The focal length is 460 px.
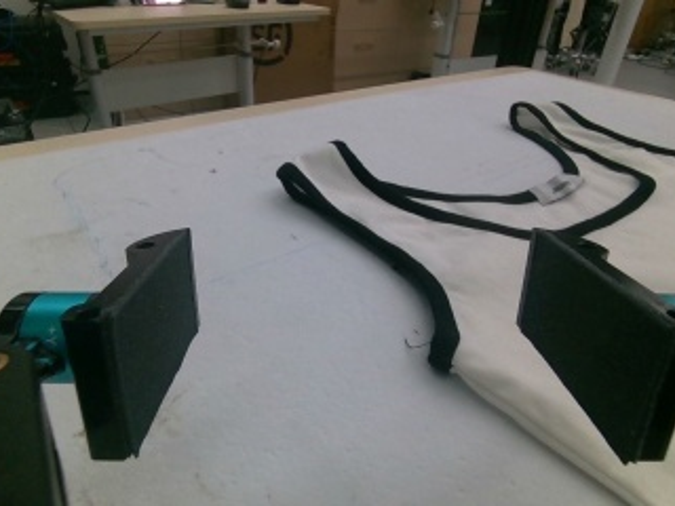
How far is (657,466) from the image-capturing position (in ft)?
0.477

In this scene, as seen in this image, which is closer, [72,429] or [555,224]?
[72,429]

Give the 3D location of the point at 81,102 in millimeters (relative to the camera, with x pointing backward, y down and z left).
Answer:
(-1702, -577, 981)

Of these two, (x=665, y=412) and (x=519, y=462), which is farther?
(x=519, y=462)

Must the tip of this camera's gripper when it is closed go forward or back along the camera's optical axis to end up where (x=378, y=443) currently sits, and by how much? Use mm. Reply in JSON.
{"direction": "forward", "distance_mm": 32}

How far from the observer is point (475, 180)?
32.0 cm

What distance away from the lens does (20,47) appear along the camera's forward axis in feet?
5.219

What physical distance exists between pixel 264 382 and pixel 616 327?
0.117 m

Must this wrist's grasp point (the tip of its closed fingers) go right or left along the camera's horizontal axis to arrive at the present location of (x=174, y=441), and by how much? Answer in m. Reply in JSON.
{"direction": "left", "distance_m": 0.056}

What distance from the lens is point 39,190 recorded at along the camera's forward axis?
274 mm

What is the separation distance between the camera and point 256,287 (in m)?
0.207

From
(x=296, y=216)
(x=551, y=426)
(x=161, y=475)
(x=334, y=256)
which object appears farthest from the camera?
(x=296, y=216)

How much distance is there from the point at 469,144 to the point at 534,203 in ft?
0.338

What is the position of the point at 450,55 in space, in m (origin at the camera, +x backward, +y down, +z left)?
(-2.208, -0.945, -0.538)

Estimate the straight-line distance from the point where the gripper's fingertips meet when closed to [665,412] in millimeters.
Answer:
64

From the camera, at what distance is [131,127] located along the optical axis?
1.233ft

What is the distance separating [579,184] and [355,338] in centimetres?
22.7

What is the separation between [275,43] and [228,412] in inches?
81.34

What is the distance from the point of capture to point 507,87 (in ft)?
1.825

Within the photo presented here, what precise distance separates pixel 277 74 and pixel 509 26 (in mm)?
1152

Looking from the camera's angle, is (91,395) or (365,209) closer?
(91,395)

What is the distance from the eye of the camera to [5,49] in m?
1.573

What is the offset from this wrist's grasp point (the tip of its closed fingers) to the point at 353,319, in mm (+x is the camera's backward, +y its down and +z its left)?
(-80, 20, -2)

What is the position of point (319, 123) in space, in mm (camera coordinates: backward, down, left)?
(-405, -115, 16)

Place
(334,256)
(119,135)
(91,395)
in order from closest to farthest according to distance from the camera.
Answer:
(91,395) → (334,256) → (119,135)

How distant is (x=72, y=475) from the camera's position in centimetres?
12.9

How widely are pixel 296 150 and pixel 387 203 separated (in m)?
0.102
